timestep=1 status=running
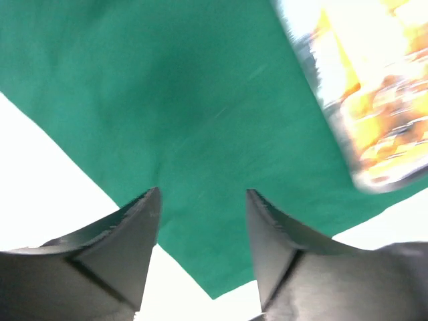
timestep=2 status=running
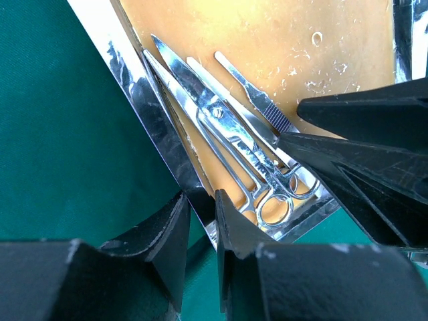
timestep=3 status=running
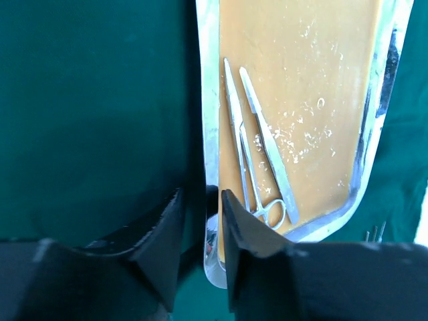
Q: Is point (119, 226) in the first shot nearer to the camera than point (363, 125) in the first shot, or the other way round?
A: Point (119, 226) in the first shot.
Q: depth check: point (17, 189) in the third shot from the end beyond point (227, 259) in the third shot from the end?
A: No.
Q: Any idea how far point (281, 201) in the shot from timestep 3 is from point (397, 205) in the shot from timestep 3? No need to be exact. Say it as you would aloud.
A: Twenty-seven centimetres.
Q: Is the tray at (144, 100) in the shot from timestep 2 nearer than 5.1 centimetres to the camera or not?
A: No.
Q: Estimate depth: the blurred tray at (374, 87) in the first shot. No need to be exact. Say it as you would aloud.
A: Twenty-two centimetres.
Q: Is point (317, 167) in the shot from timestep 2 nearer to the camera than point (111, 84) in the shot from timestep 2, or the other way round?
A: Point (111, 84) in the shot from timestep 2.
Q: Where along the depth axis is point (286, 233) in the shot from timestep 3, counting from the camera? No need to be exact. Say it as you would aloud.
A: Twenty-one centimetres.
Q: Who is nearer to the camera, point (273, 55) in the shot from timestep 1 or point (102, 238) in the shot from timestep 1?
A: Point (102, 238) in the shot from timestep 1.
